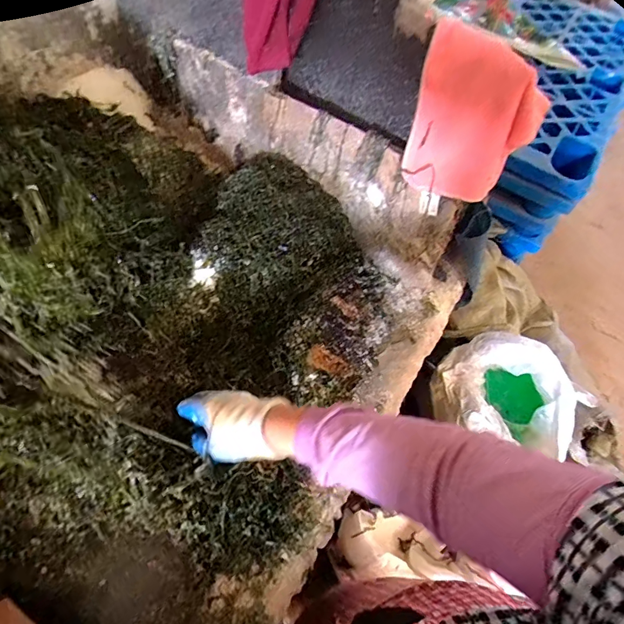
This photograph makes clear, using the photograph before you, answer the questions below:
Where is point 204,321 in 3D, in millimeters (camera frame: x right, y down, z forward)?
(-183, 16, 708)

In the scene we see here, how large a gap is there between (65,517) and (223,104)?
2.556ft

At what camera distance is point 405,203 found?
2.440 ft

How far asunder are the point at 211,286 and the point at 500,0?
69.48 inches

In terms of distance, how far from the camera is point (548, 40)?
1.714 metres

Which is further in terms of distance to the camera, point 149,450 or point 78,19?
point 78,19

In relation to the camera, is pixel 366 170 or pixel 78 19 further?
pixel 78 19

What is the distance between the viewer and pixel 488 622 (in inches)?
12.73

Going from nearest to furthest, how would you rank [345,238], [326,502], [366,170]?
[326,502]
[366,170]
[345,238]

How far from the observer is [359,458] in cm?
40.0

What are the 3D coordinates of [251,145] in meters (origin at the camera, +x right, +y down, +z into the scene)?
(-0.126, -0.350, 0.875)

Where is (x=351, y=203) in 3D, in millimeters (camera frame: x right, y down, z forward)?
(76, -211, 812)

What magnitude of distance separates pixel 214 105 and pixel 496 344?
923mm

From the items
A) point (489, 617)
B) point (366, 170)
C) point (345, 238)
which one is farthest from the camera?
point (345, 238)

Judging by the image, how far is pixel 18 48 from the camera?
0.813 m

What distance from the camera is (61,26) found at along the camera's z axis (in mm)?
858

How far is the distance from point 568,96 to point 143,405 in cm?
165.0

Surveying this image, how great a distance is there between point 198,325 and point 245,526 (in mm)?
318

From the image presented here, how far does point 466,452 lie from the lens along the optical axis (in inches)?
13.75

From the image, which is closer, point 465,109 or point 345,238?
point 465,109

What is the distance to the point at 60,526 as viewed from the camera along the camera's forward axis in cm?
46.4

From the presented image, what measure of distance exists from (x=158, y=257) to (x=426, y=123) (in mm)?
477

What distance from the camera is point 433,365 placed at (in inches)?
61.65
